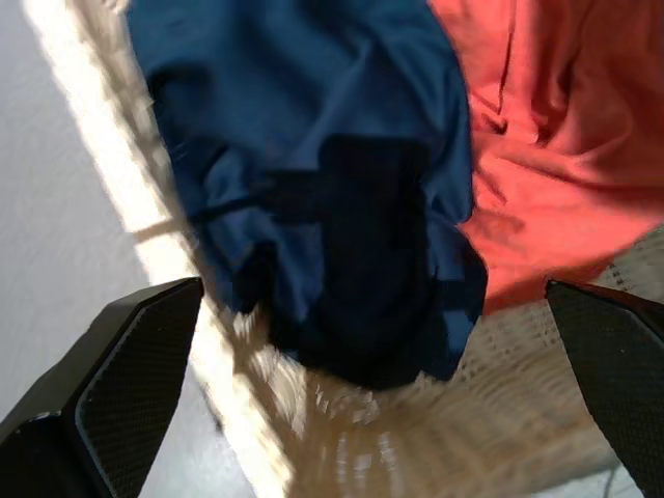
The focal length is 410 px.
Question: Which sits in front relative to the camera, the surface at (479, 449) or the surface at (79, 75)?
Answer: The surface at (79, 75)

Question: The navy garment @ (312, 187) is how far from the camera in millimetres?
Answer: 184 mm

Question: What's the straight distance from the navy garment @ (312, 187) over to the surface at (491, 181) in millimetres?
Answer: 86 mm

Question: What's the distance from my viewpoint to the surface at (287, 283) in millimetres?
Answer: 200 mm

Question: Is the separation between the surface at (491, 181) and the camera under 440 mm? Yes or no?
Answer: Yes

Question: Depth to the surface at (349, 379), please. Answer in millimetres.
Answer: 219 mm

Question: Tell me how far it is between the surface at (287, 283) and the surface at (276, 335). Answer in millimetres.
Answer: 29 mm

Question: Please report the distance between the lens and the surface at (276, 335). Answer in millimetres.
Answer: 208 mm

